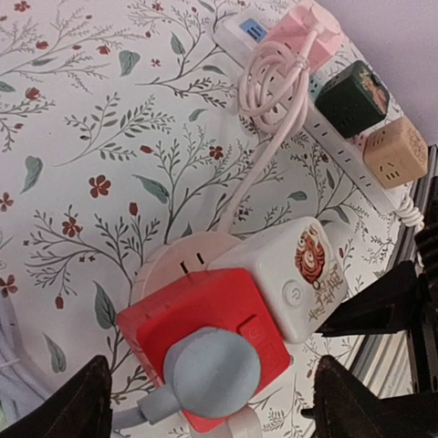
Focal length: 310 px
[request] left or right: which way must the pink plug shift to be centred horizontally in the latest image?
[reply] left
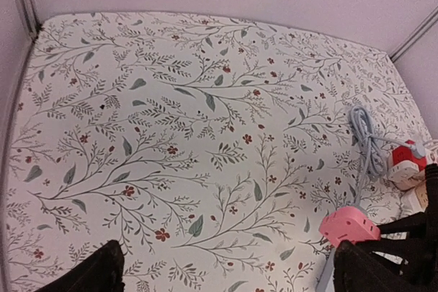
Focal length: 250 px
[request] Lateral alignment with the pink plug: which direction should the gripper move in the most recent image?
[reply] right
